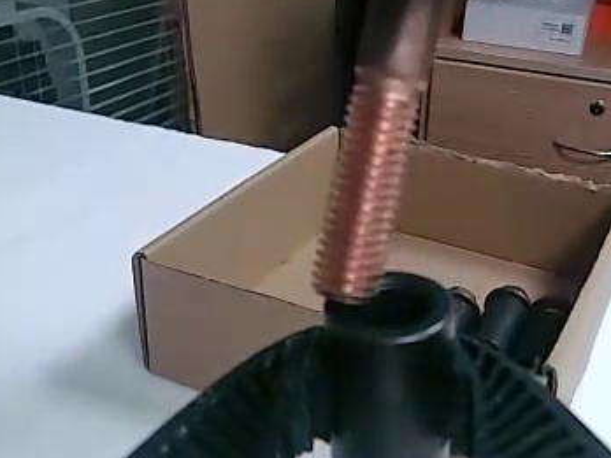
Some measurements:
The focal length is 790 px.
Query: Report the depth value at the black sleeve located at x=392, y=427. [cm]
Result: Its depth is about 12.5 centimeters.
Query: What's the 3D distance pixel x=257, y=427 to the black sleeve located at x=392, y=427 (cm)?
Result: Looks like 2.7 centimeters.
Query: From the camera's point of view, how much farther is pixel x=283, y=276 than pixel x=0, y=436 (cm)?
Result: by 11.7 centimeters
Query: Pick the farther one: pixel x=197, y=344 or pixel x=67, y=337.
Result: The more distant is pixel x=67, y=337.
